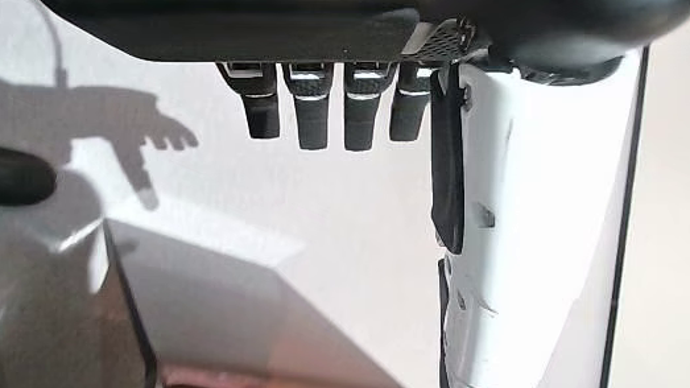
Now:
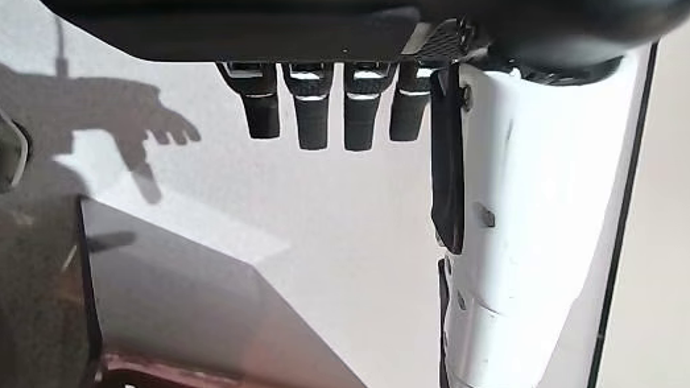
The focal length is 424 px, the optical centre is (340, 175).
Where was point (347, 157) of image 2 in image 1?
[348, 157]
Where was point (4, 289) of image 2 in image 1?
[44, 312]
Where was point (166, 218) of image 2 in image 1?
[187, 231]
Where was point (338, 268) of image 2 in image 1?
[353, 262]
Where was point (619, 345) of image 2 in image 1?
[631, 311]
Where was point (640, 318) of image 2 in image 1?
[649, 284]
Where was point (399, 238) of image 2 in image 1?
[408, 228]
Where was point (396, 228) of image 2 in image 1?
[405, 219]
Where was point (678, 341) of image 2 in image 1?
[688, 302]
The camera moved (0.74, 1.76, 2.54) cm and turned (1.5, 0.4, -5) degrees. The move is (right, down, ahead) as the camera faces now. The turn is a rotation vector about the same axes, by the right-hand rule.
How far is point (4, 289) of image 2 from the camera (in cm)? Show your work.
Same point in image 1: (44, 312)
Lens distortion: small
Without the rotation = (44, 312) rotated by (-1.5, -0.4, 5) degrees = (26, 298)
Disparity in x = 26 − 4 = 22 px
Pixels from centre = 26 − 340 = -314 px
Depth = (focal length × move right − pixels from centre × move ahead) / disparity = (424 × 0.74 − (-314) × 2.54) / 22 = (313.76 − (-797.56)) / 22 = 1111.32 / 22 = 50.5 cm
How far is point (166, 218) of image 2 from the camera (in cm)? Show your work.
Same point in image 1: (187, 231)
Lens distortion: small
Without the rotation = (187, 231) rotated by (-1.5, -0.4, 5) degrees = (178, 229)
Disparity in x = 178 − 166 = 12 px
Pixels from centre = 178 − 340 = -162 px
Depth = (focal length × move right − pixels from centre × move ahead) / disparity = (424 × 0.74 − (-162) × 2.54) / 12 = (313.76 − (-411.48)) / 12 = 725.24 / 12 = 60.4 cm
